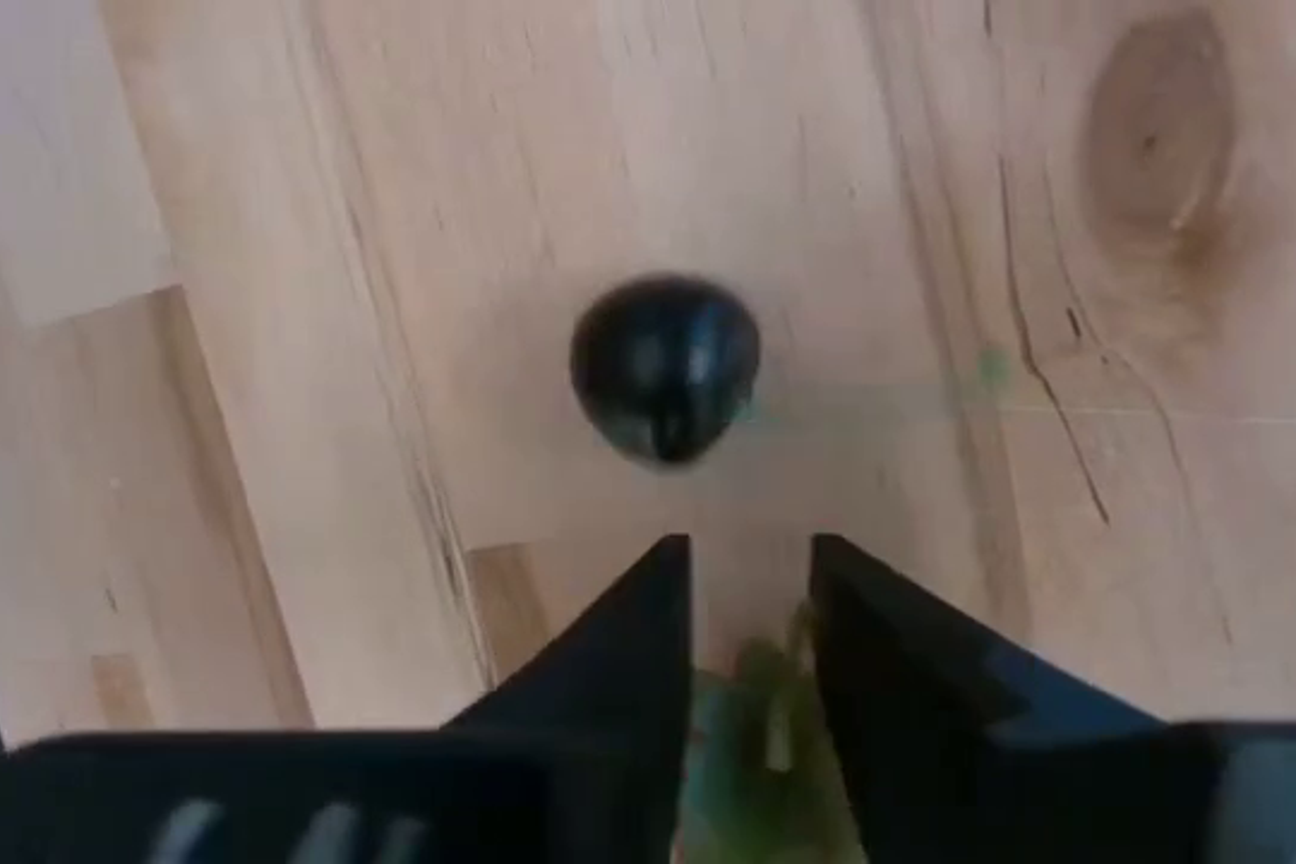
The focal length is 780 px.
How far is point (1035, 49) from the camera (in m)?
0.094
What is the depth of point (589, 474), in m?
0.123
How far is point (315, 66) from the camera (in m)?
0.123
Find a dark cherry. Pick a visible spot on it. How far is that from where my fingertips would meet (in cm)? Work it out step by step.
Where the fingertips would meet: at (758, 567), depth ≈ 10.9 cm
Dark cherry: at (666, 337), depth ≈ 10.0 cm
Ahead = object depth - fingertip depth = 10.0 - 10.9 = -0.9 cm
Right of the fingertips ≈ -1.3 cm
Down from the fingertips ≈ -3.1 cm
Distance = √(ahead² + right² + down²) = √((-0.9)² + (-1.3)² + (-3.1)²) = 3.5 cm
